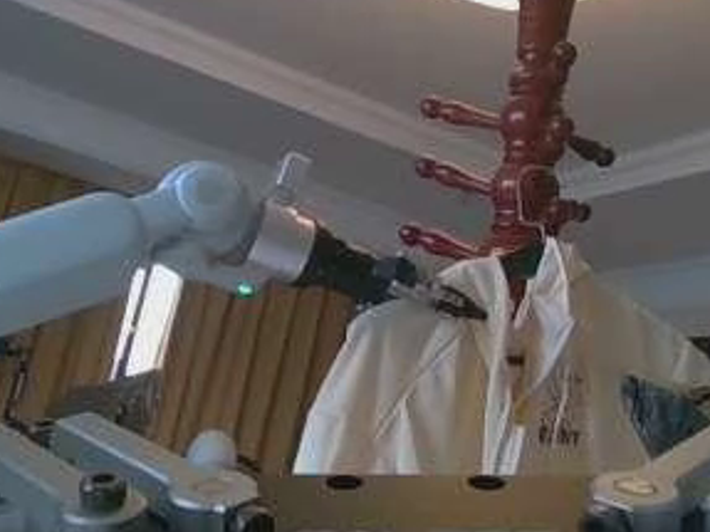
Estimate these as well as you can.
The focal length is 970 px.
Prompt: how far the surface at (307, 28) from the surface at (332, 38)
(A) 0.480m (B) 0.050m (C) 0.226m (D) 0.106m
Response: (D)

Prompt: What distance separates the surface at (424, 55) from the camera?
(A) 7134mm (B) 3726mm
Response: (B)

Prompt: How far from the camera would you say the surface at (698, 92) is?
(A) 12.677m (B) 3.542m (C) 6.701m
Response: (B)

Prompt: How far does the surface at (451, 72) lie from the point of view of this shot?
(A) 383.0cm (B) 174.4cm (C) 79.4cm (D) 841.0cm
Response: (A)

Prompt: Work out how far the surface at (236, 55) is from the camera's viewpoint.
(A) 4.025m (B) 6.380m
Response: (A)

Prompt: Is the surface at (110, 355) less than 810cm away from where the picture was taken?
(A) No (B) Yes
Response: (B)

